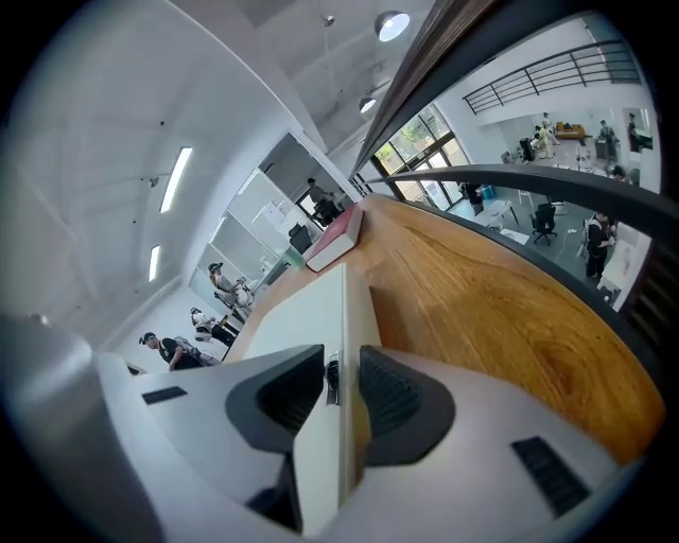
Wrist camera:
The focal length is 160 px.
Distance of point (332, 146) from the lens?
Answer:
4576 mm
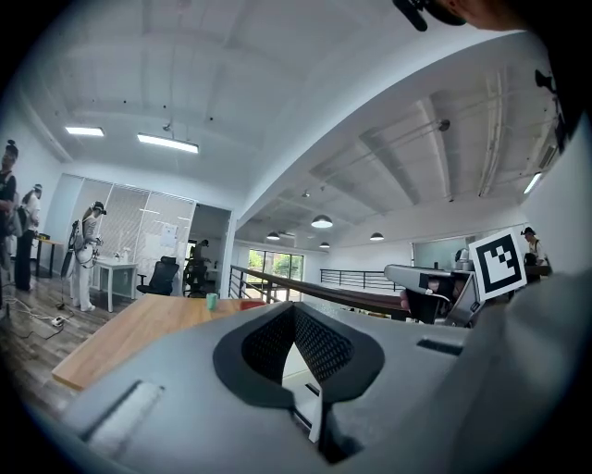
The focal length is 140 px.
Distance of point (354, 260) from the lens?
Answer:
6693 mm
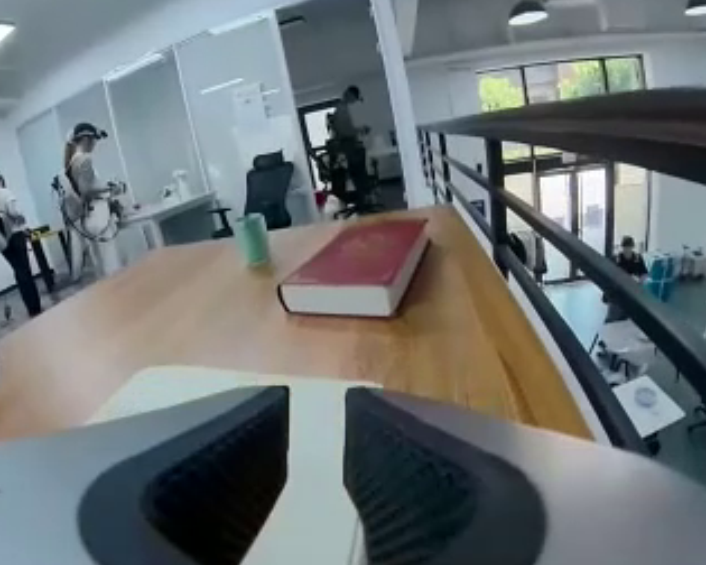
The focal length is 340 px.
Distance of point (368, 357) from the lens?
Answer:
384 mm
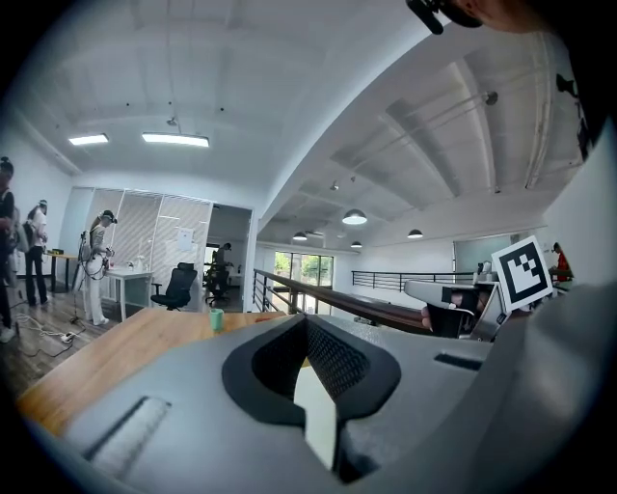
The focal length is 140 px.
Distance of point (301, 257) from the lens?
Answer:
7294 mm
